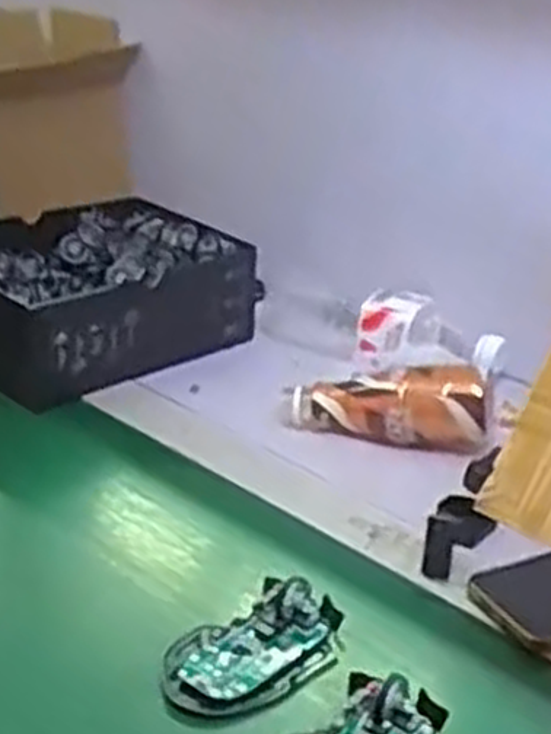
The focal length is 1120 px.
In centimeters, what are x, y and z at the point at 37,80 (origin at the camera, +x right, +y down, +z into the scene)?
(-21.1, -25.0, 103.4)

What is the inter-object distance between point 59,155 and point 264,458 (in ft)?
1.331

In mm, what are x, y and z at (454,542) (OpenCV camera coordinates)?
(115, 113, 713)

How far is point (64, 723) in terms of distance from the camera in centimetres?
89.5

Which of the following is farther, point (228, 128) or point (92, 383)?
point (228, 128)

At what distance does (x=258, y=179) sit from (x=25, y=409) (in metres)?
0.498

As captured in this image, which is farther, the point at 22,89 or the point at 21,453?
the point at 22,89

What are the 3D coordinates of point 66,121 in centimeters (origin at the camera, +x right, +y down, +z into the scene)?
(-19.3, -22.4, 107.4)

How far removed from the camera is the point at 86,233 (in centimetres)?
101.4

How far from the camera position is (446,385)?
2.650ft

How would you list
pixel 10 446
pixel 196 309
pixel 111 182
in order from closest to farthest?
pixel 10 446 → pixel 196 309 → pixel 111 182

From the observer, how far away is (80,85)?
1.086 m

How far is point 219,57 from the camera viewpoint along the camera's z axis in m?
1.177

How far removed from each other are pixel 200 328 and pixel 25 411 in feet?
0.597

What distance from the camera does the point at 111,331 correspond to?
901mm

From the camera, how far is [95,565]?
2.884 ft

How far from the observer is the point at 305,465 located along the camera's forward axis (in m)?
0.831

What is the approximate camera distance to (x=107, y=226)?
1019 millimetres

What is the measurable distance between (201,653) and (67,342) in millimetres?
340

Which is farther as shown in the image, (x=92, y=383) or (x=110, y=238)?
(x=110, y=238)

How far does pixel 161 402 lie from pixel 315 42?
19.04 inches

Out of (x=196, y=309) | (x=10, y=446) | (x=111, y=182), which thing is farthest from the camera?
(x=111, y=182)

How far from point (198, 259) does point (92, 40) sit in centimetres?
26.8
